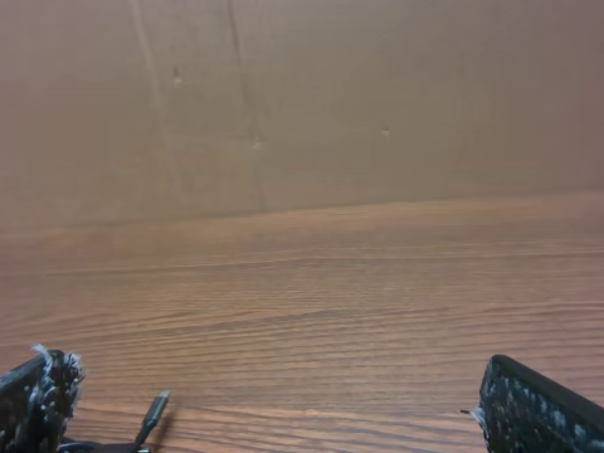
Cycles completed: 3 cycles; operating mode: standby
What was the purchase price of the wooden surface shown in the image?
The photo cannot show that.
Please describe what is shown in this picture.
The picture shows a mostly bare brown wood-grain surface in front of a plain greyish-brown panel, with dark, rough-textured gripper parts at the lower corners.
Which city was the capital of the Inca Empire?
The capital of the Inca Empire was Cusco.
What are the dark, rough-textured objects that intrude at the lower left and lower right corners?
Parts of the gripper.
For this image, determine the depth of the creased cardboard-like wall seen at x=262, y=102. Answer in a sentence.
The camera's distance to the creased cardboard-like wall seen at x=262, y=102 comes out to 593 millimetres.
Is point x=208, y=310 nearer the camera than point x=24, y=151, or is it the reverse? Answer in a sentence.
Between point x=208, y=310 and point x=24, y=151, the one more in the foreground is point x=208, y=310.
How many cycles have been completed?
3 cycles.
